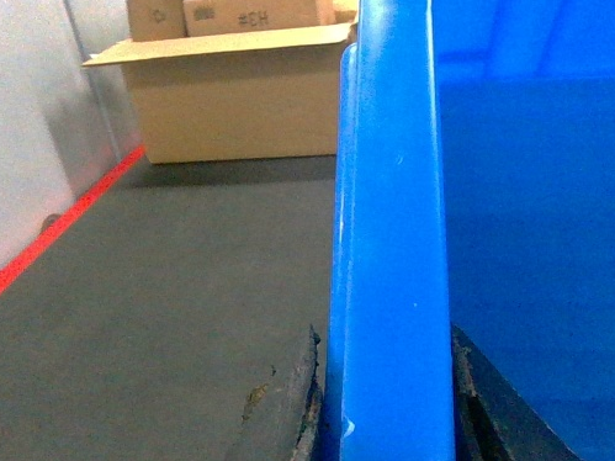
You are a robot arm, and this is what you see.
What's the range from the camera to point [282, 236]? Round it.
about 76 centimeters

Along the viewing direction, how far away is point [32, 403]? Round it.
about 52 centimeters

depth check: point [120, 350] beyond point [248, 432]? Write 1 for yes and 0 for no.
1

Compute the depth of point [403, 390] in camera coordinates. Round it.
about 7 centimeters

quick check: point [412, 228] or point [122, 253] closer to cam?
point [412, 228]

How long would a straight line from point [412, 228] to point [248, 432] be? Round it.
about 4 centimeters

